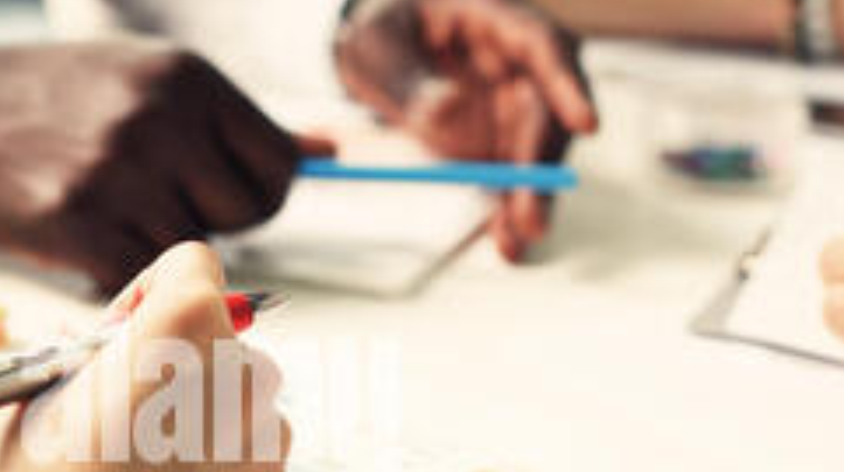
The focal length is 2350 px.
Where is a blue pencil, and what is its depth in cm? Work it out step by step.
Pixel: (453, 173)
Opposite edges: (299, 169), (576, 180)
Size in the image = sqrt((576 - 299)^2 + (180 - 169)^2) = 277 px
True size: about 10.3 cm
Distance = focal length * true size / size in the image = 2350 * 10.3 / 277 = 87.4 cm
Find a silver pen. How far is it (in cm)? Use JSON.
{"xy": [15, 375], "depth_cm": 57.7}
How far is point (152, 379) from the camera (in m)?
0.566
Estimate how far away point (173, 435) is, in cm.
57.8
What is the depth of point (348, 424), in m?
0.708
